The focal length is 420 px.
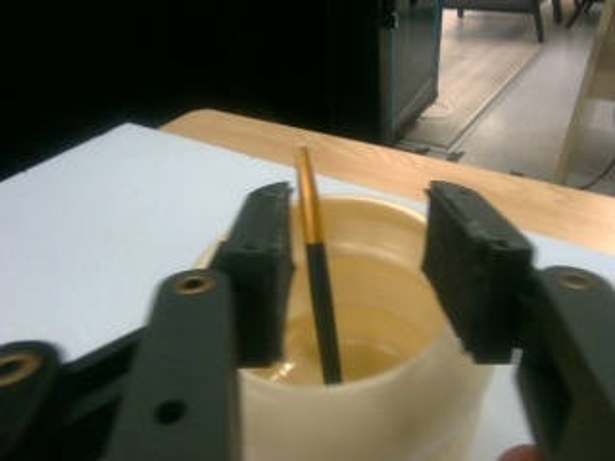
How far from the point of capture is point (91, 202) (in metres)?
0.372

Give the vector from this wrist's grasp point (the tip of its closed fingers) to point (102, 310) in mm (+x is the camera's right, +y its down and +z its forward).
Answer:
(-143, 44, 156)

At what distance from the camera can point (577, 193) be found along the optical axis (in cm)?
33.3

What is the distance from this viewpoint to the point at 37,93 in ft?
2.392

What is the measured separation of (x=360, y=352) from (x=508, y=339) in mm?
129

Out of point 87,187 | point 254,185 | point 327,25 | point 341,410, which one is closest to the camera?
point 341,410

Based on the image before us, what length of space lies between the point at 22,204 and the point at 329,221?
344mm

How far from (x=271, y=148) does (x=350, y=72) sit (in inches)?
40.34

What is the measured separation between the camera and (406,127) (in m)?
1.910

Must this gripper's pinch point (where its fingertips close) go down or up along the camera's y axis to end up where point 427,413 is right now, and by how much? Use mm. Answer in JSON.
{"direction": "down", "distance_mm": 38}

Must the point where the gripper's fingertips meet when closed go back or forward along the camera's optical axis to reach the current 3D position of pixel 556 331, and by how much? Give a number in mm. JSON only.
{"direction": "back", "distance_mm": 49}

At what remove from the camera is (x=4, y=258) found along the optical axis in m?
0.324

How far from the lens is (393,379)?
0.097 meters

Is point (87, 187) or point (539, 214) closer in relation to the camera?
point (539, 214)

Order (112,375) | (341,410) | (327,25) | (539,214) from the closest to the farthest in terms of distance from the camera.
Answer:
(112,375) → (341,410) → (539,214) → (327,25)

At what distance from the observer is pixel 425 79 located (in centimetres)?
182.5

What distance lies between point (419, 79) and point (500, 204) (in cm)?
159.3

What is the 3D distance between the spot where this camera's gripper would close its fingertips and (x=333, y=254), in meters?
0.057

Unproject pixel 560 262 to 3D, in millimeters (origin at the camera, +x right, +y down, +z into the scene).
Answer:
(160, 20, 255)

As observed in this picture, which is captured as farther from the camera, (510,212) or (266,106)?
(266,106)

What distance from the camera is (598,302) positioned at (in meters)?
0.065

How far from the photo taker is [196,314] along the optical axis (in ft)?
0.215

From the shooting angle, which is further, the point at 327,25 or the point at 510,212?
the point at 327,25

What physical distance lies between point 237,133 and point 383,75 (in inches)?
42.02

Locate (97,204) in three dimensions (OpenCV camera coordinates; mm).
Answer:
(-181, -22, 369)

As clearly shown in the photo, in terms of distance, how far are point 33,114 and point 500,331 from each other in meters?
0.849

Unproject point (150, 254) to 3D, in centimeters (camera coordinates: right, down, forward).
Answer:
(-11.2, 1.7, 30.7)
